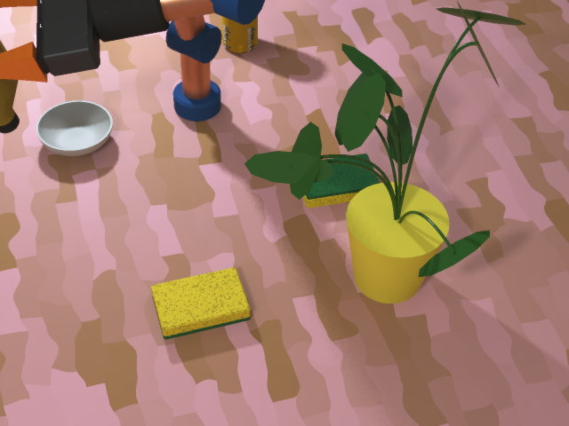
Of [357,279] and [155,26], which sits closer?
[155,26]

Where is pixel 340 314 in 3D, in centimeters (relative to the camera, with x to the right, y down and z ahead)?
(7.4, 13.3, 119.6)

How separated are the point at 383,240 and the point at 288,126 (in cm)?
37.6

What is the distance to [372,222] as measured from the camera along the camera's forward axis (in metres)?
1.150

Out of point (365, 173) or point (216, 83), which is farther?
point (216, 83)

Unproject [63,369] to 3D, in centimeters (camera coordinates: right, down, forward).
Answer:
(-27.2, 19.3, 112.7)

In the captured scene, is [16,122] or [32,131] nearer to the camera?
[16,122]

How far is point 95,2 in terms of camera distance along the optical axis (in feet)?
3.065

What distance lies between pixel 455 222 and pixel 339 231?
170 millimetres

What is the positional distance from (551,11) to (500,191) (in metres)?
0.495

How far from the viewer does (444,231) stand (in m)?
1.144

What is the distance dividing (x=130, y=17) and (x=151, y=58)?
624 millimetres

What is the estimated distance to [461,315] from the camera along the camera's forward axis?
120.1cm

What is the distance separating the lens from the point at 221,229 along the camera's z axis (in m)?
1.293

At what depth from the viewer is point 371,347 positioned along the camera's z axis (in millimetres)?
1162

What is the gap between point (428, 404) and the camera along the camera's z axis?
1108 millimetres

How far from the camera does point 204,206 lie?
1.322 metres
